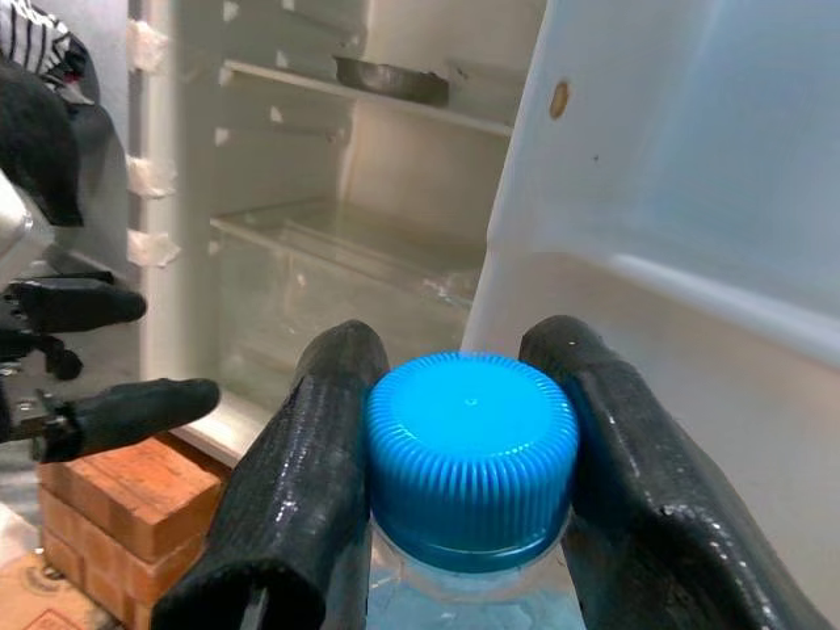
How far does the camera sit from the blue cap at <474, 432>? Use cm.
Approx. 6.7 cm.
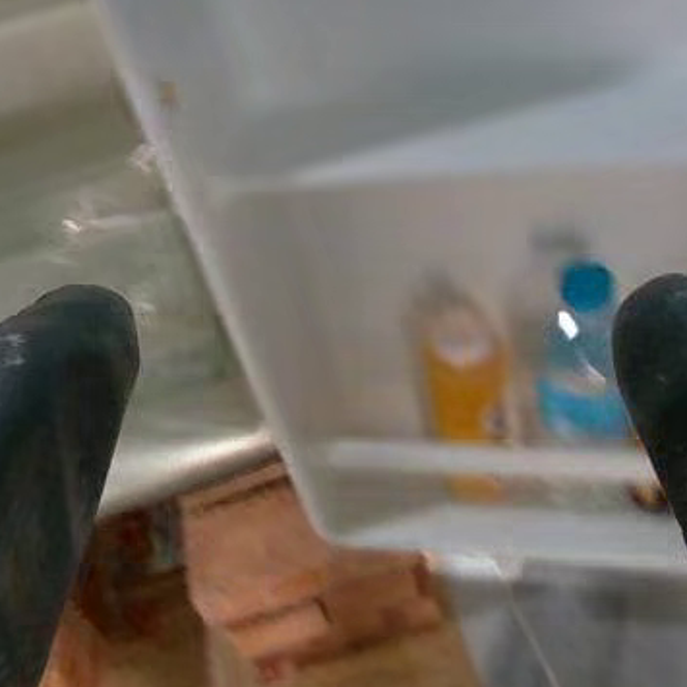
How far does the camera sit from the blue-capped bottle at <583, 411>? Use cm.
Approx. 50.6 cm.
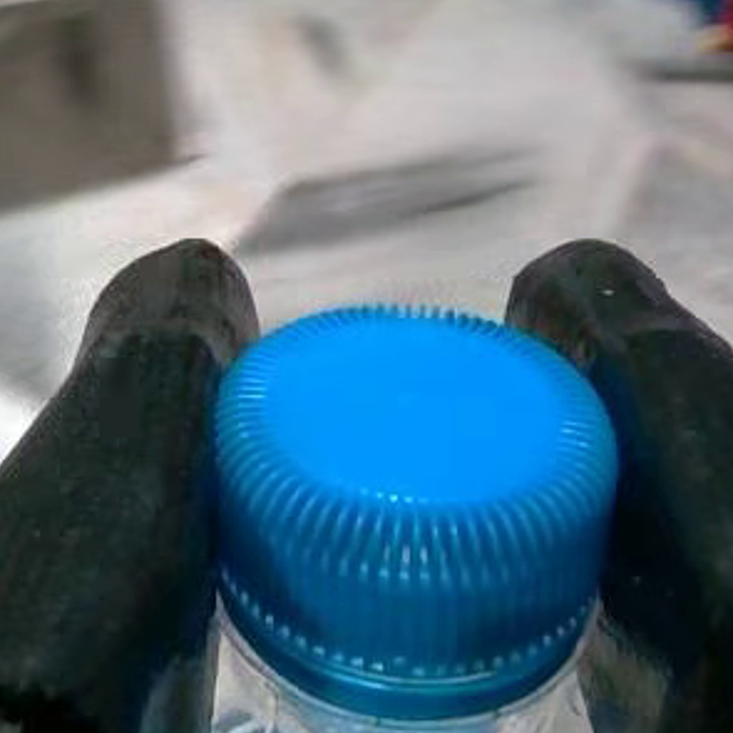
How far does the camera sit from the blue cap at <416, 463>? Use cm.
Approx. 6.6 cm.
